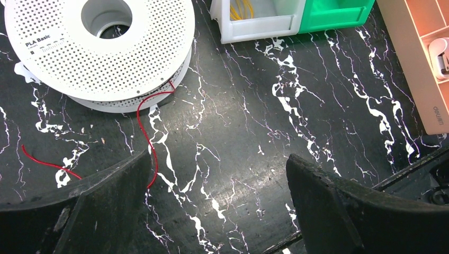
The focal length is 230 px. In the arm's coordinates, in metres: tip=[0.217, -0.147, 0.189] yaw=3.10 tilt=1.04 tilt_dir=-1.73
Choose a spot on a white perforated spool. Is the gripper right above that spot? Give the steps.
White perforated spool: at (100, 47)
Where the gripper would land: (193, 160)
Gap right in the picture: about -0.112 m
Gap up in the picture: about 0.120 m
Picture right, in the arm's axes = (cos(yaw), sin(yaw)) = (cos(3.10), sin(3.10)) = (-0.999, 0.042)
Picture up, in the arm's axes = (-sin(yaw), cos(yaw)) = (-0.042, -0.999)
Move = gap right * picture right + gap up * picture up = -0.112 * (-0.999, 0.042) + 0.120 * (-0.042, -0.999) = (0.107, -0.125) m
Target = tip + move = (0.217, -0.147) + (0.107, -0.125) = (0.324, -0.272) m
Distance to move = sqrt(0.107^2 + (-0.125)^2) = 0.165 m
Lined up (within 0.02 m)? 0.165 >= 0.02, so no
